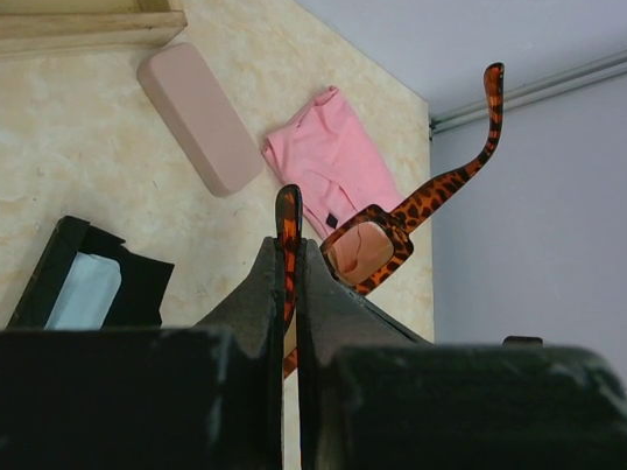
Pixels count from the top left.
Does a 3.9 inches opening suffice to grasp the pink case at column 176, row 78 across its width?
yes
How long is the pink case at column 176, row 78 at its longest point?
6.3 inches
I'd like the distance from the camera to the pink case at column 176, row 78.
18.2 inches
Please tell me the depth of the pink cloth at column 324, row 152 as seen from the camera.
24.3 inches
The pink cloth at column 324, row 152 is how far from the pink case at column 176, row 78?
9.2 inches
